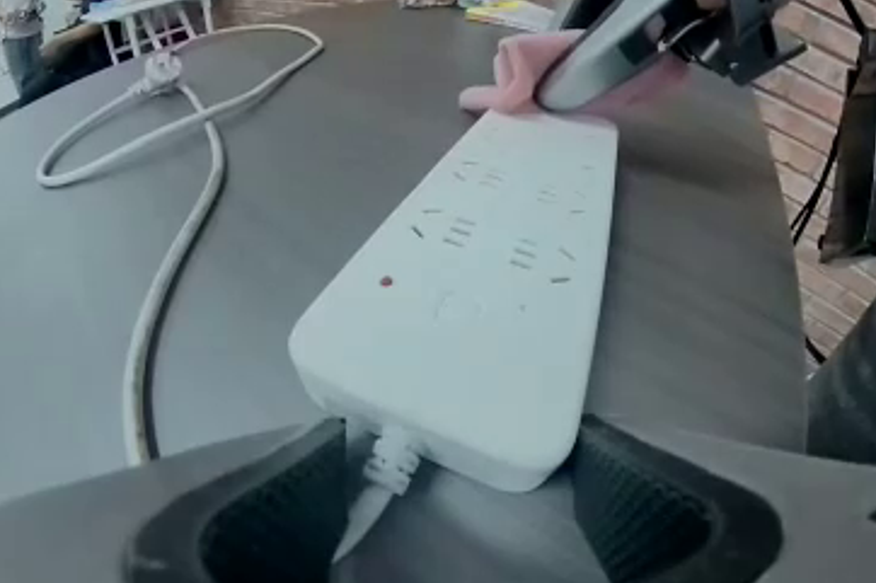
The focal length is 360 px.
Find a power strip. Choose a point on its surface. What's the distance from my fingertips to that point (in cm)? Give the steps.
Where the fingertips would meet: at (486, 412), depth ≈ 11.0 cm
Power strip: at (470, 272), depth ≈ 12.2 cm
Forward = object depth − fingertip depth = 12.2 − 11.0 = 1.2 cm
Right of the fingertips ≈ -0.5 cm
Down from the fingertips ≈ -4.4 cm
Total distance = √(forward² + right² + down²) = √(1.2² + (-0.5)² + (-4.4)²) = 4.6 cm
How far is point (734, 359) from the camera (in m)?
0.135
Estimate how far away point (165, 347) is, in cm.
11.9
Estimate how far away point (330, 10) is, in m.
0.640
